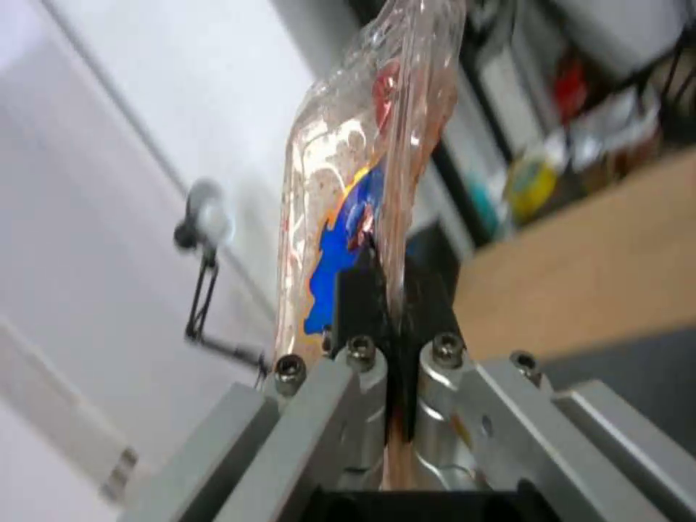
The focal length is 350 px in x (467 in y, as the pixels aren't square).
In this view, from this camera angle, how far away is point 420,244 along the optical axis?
29.30 inches

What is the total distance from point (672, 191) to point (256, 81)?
0.767 meters

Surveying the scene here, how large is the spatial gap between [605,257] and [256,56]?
2.321 ft

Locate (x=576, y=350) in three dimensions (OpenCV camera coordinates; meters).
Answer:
(0.299, 0.087, 0.458)

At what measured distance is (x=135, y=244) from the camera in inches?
42.78

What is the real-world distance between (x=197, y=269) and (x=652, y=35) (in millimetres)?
2869

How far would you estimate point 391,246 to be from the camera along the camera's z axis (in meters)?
0.121

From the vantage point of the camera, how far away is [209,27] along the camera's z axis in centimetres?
78.3

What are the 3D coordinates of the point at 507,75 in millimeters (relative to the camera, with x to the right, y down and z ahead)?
(779, -679, 1714)

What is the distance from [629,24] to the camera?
7.382ft

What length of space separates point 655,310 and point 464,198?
19.31 inches

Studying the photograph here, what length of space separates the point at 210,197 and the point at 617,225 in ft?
2.650

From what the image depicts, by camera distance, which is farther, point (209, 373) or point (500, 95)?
point (500, 95)

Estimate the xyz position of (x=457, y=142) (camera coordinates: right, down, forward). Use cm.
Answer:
(41.2, -33.3, 132.4)

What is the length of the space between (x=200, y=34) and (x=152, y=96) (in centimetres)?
25.5

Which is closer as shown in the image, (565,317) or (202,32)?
(565,317)

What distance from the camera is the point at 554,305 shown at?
0.530 meters

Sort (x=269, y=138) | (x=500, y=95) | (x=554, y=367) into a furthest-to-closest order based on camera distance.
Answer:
(x=500, y=95)
(x=269, y=138)
(x=554, y=367)

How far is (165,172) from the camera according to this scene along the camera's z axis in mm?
1073

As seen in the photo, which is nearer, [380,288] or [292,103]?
[380,288]

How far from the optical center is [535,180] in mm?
943

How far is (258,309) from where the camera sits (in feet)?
3.805

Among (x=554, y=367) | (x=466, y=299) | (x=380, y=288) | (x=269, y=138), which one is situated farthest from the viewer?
(x=269, y=138)
